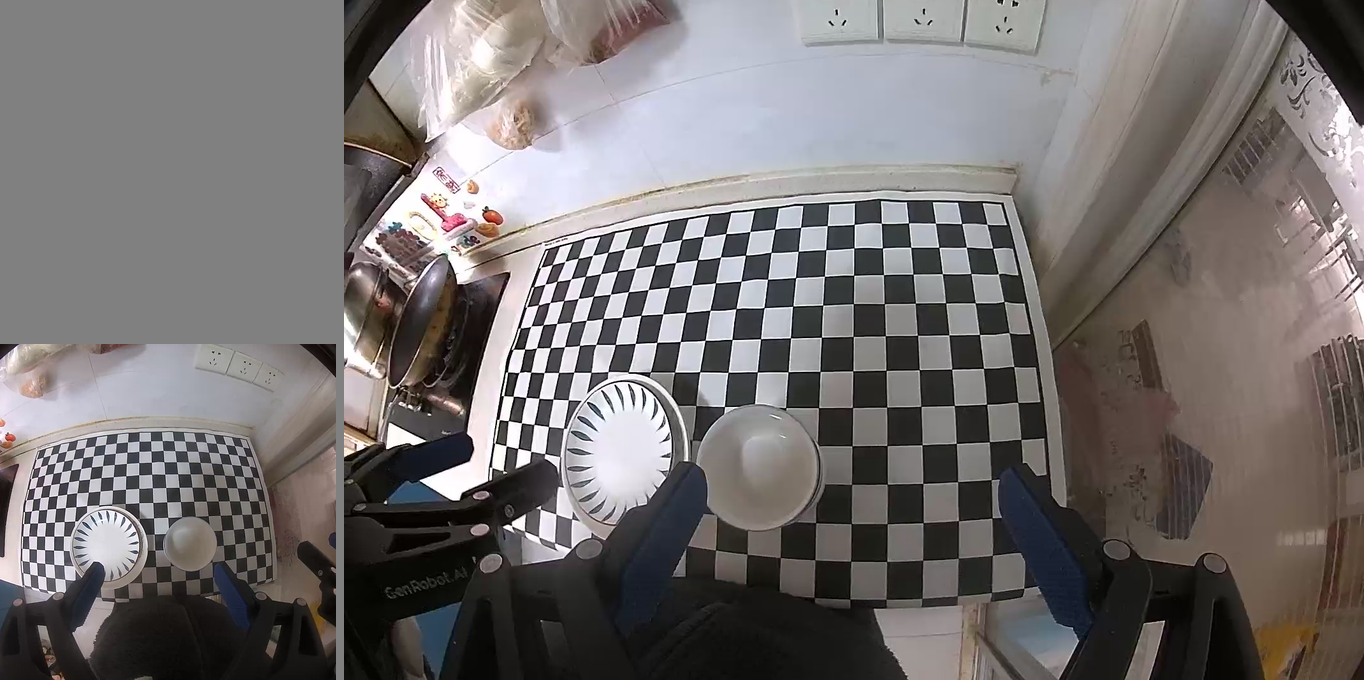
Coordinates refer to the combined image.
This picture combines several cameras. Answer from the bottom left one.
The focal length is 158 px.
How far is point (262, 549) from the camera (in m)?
0.417
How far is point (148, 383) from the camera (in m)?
0.320
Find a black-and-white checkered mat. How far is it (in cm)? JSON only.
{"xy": [146, 478], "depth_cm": 45.2}
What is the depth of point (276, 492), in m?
0.520
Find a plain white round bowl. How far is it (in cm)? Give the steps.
Position in the image: (189, 543)
Edge pixels: (178, 568), (202, 519)
Span in pixels = √((202 - 178)² + (568 - 519)²) = 55 px
True span ≈ 11.7 cm
Distance from the camera = focal length × true span / span in pixels = 158 × 11.7 / 55 = 33.6 cm
